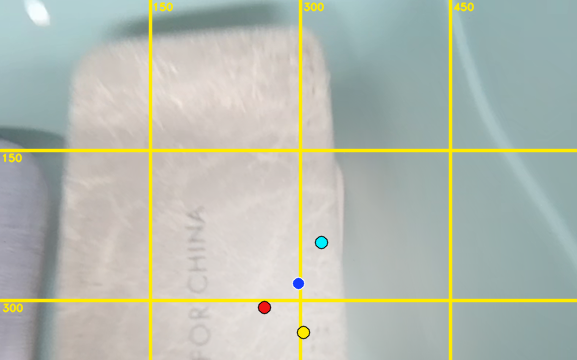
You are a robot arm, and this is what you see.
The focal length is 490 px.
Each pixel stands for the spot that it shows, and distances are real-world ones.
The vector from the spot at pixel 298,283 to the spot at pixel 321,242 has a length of 1 cm.
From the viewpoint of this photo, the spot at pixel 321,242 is 11 cm away.
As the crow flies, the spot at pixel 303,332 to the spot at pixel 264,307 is 1 cm.
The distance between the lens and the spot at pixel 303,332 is 10 cm.
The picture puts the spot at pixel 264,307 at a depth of 10 cm.
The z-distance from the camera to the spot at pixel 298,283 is 11 cm.
